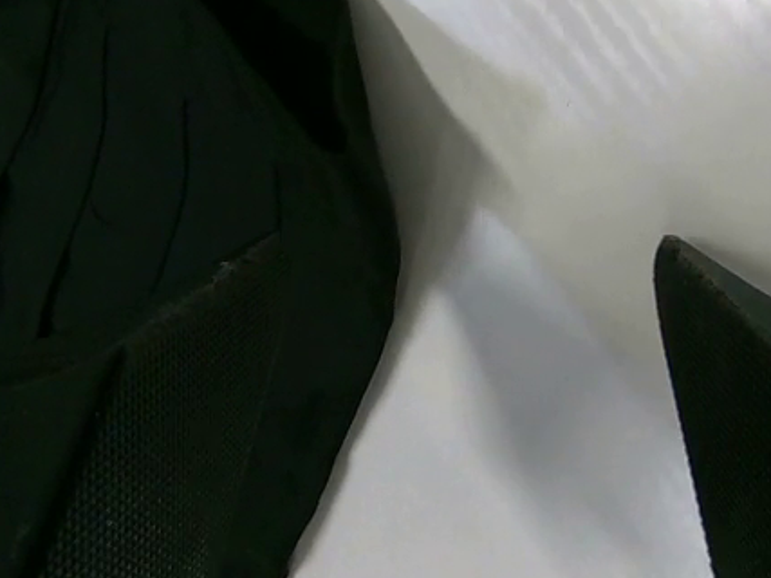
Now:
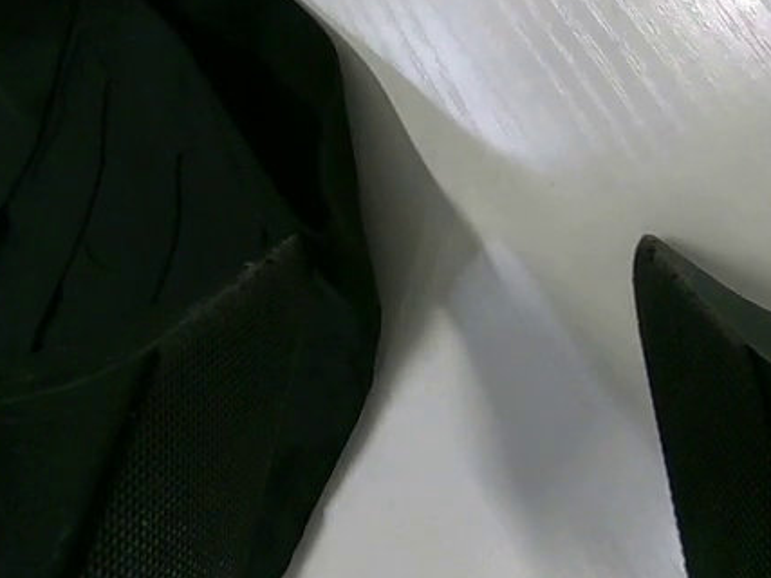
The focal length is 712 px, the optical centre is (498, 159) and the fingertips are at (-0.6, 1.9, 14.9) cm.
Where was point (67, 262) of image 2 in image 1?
[74, 225]
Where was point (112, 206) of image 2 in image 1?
[117, 162]
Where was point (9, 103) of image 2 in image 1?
[5, 63]
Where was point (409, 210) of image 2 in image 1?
[424, 140]
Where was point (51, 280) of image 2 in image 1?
[58, 244]
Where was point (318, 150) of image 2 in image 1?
[329, 84]
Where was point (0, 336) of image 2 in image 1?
[9, 305]
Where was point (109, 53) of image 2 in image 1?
[106, 3]
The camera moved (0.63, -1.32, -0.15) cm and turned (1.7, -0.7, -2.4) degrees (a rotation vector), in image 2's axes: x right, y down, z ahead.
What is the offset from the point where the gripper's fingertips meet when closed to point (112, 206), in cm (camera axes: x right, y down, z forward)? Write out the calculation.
Same point in image 1: (117, 162)
Lens distortion: small
Without the rotation = (117, 162) rotated by (-1.7, 0.7, 2.4) degrees = (128, 167)
Shift in y = 167 - 206 = -39 px
Pixels from centre = 167 - 159 = 8 px
Depth = (focal length * move down - pixels from centre * move ahead) / shift = (712 * (-1.32) - 8 * (-0.15)) / (-39) = (-939.84 - (-1.2)) / (-39) = -938.64 / (-39) = 24.1 cm
Right of the camera = (x - centre x) * depth / focal length = (112 - 498) * 24.1 / 712 = -13.1 cm
Down from the camera = (y - centre y) * depth / focal length = (206 - 159) * 24.1 / 712 = 1.6 cm
Offset = (right, down, depth) - fingertips = (-13.1, 1.6, 24.1) - (-0.6, 1.9, 14.9) = (-12.5, -0.3, 9.2) cm
Is that point where the fingertips would close? no
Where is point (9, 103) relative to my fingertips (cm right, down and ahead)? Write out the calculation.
Same point in image 1: (5, 63)
Lens distortion: small
Without the rotation = (5, 63) rotated by (-1.7, 0.7, 2.4) degrees = (24, 65)
Shift in y = 65 - 103 = -38 px
Pixels from centre = 65 - 159 = -94 px
Depth = (focal length * move down - pixels from centre * move ahead) / shift = (712 * (-1.32) - (-94) * (-0.15)) / (-38) = (-939.84 - 14.1) / (-38) = -953.94 / (-38) = 25.1 cm
Right of the camera: about -17.5 cm
Down from the camera: about -2.0 cm
Offset = (right, down, depth) - fingertips = (-17.5, -2.0, 25.1) - (-0.6, 1.9, 14.9) = (-16.9, -3.9, 10.2) cm
Is that point where the fingertips would close? no
